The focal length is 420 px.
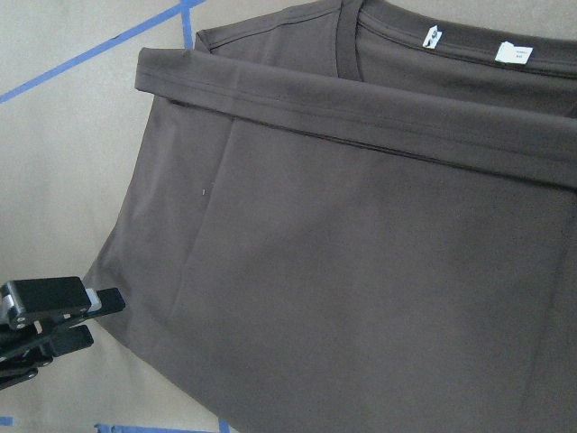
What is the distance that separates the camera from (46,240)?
1.519 ft

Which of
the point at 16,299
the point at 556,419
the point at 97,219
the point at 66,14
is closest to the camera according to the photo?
the point at 556,419

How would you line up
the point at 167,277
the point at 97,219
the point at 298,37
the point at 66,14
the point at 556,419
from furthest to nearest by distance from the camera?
the point at 66,14 → the point at 97,219 → the point at 167,277 → the point at 298,37 → the point at 556,419

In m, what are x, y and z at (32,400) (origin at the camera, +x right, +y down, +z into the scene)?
(-0.281, 0.203, 0.454)

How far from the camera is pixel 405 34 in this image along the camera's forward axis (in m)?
0.302

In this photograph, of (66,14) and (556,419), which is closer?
(556,419)

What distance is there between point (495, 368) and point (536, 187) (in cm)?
11.6

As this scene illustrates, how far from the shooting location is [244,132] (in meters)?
0.356

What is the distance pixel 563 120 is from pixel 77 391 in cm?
48.1

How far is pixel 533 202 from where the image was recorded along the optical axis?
259 mm

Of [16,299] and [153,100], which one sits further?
[153,100]

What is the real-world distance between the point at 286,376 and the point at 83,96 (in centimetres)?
36.1

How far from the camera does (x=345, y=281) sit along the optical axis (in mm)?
308

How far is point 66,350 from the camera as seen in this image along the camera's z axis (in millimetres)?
346

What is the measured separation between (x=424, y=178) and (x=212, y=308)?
20.2 cm

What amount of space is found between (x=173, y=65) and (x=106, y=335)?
270mm

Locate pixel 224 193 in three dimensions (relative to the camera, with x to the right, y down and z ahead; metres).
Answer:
(-0.057, -0.019, 0.361)

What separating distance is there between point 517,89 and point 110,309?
1.174 feet

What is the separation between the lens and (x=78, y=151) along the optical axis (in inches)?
17.69

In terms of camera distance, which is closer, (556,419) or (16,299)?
(556,419)

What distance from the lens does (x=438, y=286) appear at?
11.00 inches

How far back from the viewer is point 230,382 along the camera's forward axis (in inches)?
13.51

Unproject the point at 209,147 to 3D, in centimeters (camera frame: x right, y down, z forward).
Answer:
(-7.1, -6.0, 37.1)
